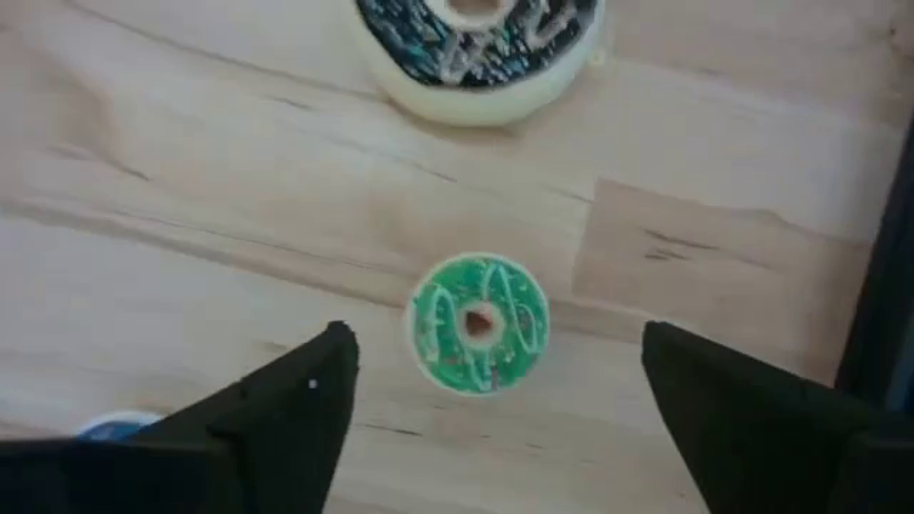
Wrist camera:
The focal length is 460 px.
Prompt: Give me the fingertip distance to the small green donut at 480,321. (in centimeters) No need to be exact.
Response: Approx. 5cm.

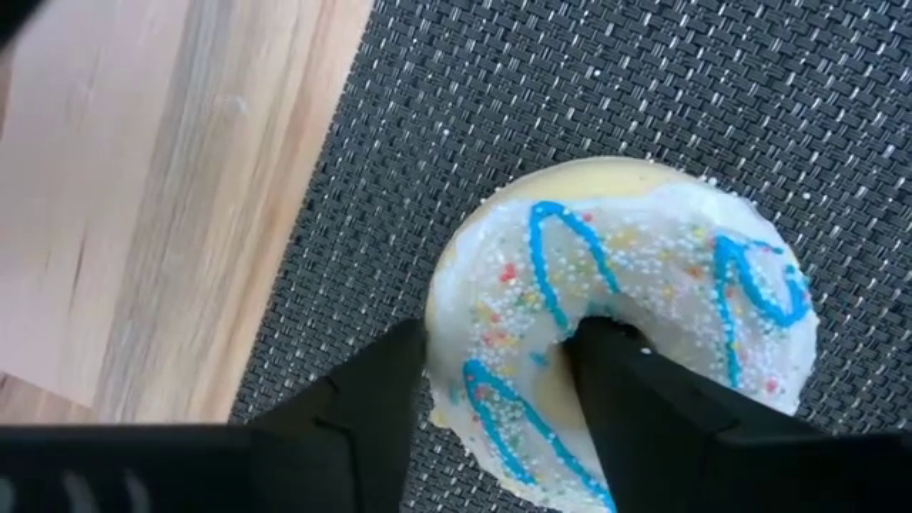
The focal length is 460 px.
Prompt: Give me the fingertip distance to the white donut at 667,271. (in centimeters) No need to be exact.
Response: Approx. 4cm.

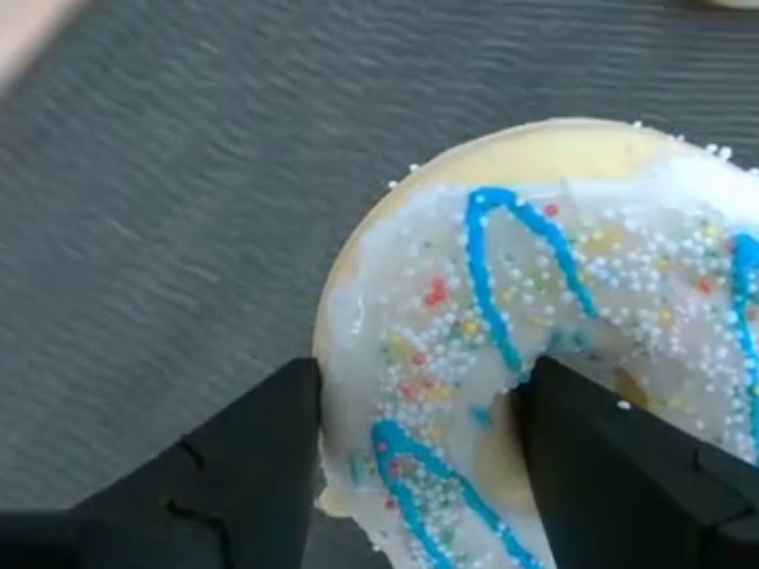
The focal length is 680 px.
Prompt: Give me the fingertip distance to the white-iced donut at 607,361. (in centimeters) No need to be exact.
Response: Approx. 3cm.

